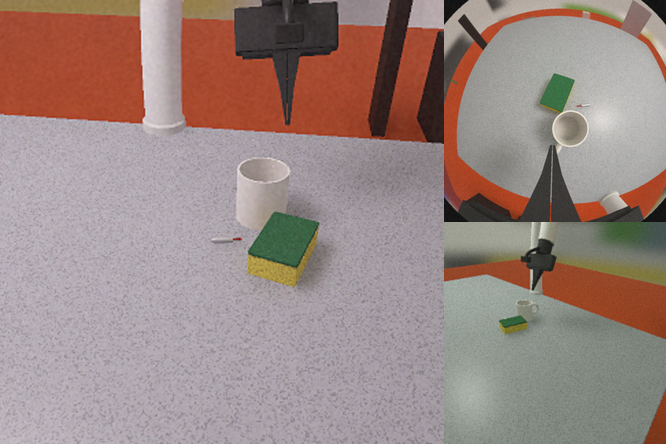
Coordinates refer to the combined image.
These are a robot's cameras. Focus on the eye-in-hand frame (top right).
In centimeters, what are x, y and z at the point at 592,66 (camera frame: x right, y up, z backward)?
(15.2, 18.1, -29.6)

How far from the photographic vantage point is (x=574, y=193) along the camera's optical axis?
0.696ft

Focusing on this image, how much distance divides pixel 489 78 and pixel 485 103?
0.132 meters

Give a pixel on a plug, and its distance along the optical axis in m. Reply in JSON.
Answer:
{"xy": [584, 105], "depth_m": 0.260}

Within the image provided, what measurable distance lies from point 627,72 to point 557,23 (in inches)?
20.77

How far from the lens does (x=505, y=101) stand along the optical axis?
29.0 cm

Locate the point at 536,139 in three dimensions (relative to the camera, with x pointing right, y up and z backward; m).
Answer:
(-0.059, -0.090, -0.259)

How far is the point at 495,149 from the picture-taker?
0.259m

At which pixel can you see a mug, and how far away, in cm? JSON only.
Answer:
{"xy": [569, 129], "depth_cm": 25.5}

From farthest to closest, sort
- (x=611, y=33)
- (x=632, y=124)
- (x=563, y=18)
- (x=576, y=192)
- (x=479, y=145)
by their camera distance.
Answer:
(x=563, y=18)
(x=611, y=33)
(x=479, y=145)
(x=632, y=124)
(x=576, y=192)

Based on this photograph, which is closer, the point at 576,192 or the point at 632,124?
the point at 576,192

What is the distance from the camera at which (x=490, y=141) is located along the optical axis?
26.6 cm

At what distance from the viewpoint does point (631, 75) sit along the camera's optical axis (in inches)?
11.08

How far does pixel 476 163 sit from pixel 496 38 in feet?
2.839

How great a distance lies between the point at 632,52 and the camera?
0.312 meters

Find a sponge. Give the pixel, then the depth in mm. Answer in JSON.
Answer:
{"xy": [557, 93], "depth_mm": 240}

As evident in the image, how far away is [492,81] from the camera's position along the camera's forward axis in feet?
1.033

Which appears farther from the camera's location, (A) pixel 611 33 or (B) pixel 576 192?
(A) pixel 611 33

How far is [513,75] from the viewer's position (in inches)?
12.19

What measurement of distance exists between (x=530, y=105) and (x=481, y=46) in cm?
250.5
